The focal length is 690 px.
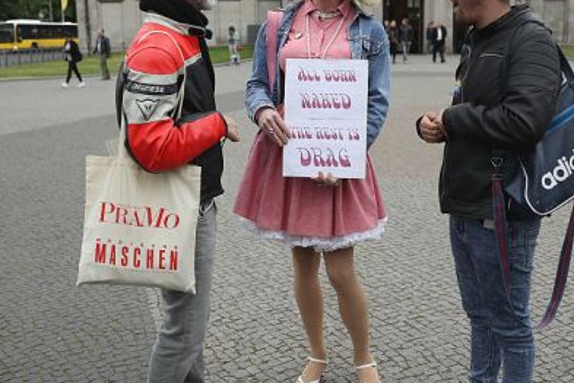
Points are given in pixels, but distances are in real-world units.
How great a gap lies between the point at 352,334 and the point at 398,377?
44cm

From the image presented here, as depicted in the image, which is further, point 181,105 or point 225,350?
point 225,350

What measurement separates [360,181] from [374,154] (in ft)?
24.3

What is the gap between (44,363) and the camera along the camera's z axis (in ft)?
13.6

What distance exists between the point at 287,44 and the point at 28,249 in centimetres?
401

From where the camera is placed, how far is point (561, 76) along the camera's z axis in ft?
8.59

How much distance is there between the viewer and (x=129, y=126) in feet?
8.83

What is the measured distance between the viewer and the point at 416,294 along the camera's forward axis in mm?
4909

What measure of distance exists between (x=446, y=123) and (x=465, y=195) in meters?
0.32

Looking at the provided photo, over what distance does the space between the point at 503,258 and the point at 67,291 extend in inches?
140

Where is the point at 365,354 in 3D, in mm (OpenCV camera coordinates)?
(411, 841, 3582)

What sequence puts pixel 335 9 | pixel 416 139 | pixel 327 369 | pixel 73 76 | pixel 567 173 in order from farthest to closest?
1. pixel 73 76
2. pixel 416 139
3. pixel 327 369
4. pixel 335 9
5. pixel 567 173

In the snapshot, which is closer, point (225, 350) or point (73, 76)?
point (225, 350)

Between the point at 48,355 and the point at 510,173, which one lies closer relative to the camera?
the point at 510,173

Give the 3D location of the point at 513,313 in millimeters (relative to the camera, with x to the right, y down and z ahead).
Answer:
(969, 523, 2894)

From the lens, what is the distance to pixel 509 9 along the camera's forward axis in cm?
273

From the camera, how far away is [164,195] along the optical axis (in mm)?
2792

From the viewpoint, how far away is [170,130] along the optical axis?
268cm

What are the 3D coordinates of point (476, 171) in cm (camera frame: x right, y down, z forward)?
(79, -8, 279)

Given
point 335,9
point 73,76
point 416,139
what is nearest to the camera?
point 335,9

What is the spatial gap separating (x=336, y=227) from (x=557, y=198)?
41.1 inches

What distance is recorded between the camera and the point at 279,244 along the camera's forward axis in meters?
6.19

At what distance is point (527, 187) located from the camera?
266cm
